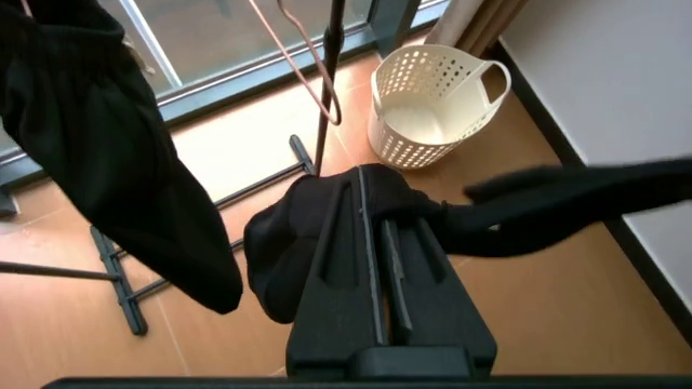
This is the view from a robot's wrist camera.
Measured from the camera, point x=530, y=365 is 1252 millimetres away.
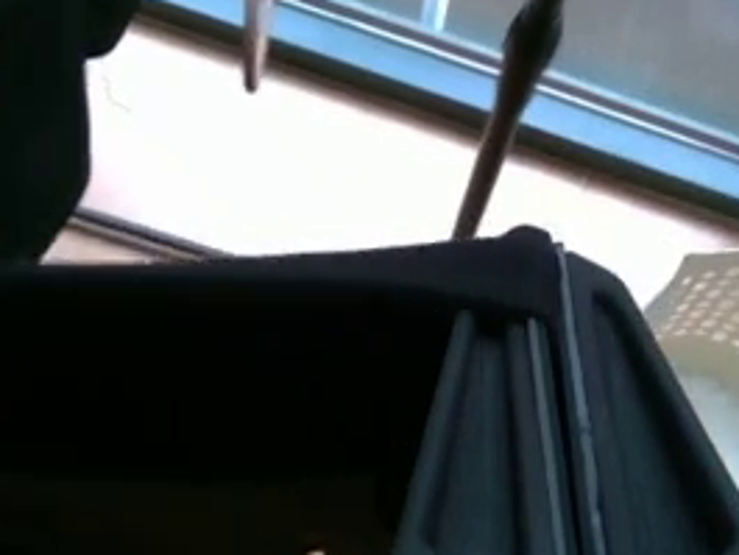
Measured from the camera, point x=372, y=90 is 1480 millimetres away.
